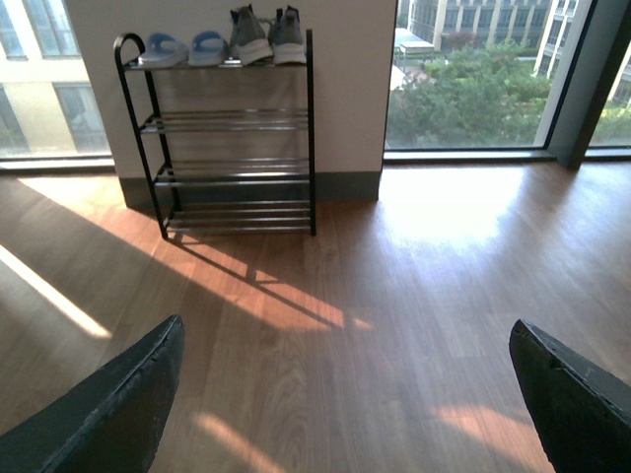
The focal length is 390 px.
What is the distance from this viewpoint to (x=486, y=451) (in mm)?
685

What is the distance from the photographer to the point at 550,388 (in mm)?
84

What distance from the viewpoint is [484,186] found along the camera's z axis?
5.093 feet

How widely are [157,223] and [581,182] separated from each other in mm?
1638

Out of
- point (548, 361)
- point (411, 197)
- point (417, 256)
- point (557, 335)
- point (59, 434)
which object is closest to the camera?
point (59, 434)

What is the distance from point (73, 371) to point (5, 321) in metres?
0.287

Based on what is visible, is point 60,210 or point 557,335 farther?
point 60,210

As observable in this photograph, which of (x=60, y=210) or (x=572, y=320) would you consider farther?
(x=60, y=210)

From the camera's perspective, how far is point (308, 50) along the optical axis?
1.027m

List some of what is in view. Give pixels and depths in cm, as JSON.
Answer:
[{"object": "slides", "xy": [206, 56], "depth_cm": 106.4}]

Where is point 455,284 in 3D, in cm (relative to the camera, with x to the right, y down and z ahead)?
(38.0, 11.7, 106.3)

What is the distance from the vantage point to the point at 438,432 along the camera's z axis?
717 mm

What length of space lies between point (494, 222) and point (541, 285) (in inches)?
12.92

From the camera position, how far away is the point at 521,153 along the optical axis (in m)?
1.673

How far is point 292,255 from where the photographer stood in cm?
117.9

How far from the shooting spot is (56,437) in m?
0.060

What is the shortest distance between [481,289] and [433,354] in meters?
0.283

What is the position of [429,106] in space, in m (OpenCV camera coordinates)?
(0.461, -0.546, 1.588)
